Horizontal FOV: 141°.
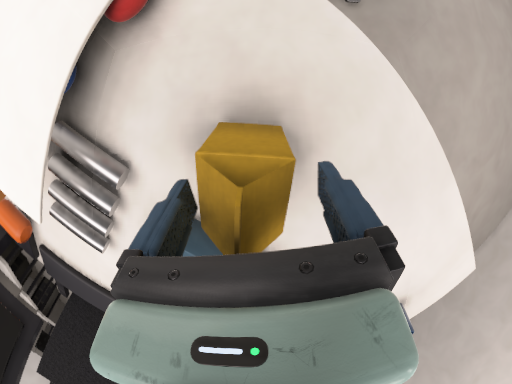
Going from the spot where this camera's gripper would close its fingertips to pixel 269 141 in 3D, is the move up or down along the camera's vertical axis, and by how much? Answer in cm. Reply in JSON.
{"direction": "up", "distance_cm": 3.1}

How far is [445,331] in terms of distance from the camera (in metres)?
1.35

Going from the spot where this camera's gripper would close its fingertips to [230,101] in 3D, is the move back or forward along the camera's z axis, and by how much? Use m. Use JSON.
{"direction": "forward", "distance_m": 0.022}

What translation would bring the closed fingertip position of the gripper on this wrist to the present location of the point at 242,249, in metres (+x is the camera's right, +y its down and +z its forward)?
(-0.006, 0.035, -0.044)

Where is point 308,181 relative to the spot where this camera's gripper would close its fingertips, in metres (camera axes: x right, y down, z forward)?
(0.058, -0.007, 0.064)

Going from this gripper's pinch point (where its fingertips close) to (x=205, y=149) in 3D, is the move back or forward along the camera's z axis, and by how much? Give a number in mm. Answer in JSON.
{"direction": "back", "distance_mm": 32}

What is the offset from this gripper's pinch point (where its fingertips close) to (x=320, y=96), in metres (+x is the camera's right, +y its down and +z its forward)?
(0.061, -0.083, 0.017)

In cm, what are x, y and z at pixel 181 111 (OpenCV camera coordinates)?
(-7.1, -7.6, 17.9)

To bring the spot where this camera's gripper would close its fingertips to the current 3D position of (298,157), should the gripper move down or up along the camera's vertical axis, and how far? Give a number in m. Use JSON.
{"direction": "up", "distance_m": 0.030}

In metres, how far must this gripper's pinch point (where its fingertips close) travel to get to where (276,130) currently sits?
0.06

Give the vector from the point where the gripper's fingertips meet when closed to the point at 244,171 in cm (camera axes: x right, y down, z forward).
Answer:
(-0.5, -0.7, -4.1)

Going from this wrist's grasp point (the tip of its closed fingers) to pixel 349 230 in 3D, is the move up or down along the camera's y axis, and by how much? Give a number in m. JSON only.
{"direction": "down", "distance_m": 0.021}

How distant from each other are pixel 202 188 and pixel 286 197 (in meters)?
0.05

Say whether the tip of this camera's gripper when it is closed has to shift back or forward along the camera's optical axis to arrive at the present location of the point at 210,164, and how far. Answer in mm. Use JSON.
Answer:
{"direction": "back", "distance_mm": 40}

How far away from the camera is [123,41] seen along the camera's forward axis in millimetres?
136

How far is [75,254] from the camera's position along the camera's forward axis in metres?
0.31

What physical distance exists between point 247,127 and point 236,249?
11.6 centimetres

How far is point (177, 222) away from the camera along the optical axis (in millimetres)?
123

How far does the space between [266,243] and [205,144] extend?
2.98 inches

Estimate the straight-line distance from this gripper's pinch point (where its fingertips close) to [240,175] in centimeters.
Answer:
4.3
